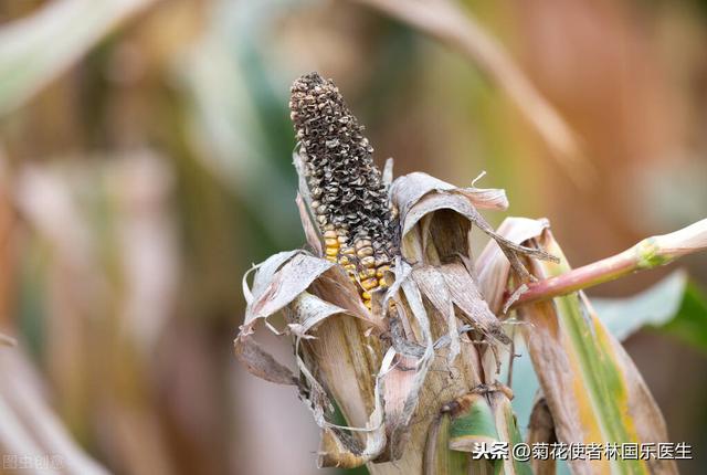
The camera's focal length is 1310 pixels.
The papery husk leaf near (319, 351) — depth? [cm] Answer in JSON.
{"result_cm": 63.7}
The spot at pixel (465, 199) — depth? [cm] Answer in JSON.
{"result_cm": 64.3}
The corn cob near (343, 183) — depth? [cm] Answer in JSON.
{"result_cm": 63.3}
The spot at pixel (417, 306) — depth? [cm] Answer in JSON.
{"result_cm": 62.0}
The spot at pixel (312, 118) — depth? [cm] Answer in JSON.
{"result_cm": 62.3}
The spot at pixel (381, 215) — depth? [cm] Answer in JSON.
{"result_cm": 64.7}
